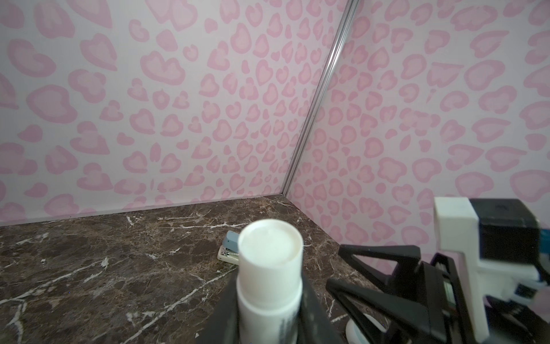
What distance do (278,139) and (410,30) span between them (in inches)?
21.91

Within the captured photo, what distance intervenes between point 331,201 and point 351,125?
11.83 inches

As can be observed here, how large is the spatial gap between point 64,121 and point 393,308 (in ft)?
2.08

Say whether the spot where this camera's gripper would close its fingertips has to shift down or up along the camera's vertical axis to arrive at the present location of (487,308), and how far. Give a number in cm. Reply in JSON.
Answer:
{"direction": "down", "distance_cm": 4.5}

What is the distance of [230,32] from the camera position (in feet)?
1.80

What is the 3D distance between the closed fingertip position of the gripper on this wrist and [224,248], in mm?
449

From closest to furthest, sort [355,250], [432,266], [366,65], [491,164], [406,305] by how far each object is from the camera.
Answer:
[406,305], [432,266], [355,250], [491,164], [366,65]

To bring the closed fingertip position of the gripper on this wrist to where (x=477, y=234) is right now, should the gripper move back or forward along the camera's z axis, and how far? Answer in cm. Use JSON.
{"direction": "forward", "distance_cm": 3.0}

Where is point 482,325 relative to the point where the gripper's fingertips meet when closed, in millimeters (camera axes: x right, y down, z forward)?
(149, 48, 38)

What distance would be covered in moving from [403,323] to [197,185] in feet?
2.11

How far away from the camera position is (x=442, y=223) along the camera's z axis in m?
0.13

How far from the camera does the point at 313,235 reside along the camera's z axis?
724mm

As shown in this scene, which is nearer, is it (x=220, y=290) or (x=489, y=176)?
(x=220, y=290)

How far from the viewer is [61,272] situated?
356mm

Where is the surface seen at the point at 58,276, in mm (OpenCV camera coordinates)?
(-382, 178, 350)

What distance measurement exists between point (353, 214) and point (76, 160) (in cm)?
86.5

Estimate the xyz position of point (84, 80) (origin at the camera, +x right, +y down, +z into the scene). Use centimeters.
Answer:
(-39.1, -18.3, 41.0)

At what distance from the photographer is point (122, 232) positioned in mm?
475

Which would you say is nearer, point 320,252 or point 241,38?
point 241,38

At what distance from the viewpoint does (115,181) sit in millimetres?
522

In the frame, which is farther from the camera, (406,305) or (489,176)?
(489,176)

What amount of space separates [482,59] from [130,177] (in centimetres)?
100.2

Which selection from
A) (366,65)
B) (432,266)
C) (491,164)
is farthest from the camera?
(366,65)

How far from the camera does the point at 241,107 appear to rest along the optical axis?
66.6 cm

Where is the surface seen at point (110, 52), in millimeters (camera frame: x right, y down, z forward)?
(-341, -241, 418)

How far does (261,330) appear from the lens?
66mm

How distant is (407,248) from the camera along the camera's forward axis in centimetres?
20.3
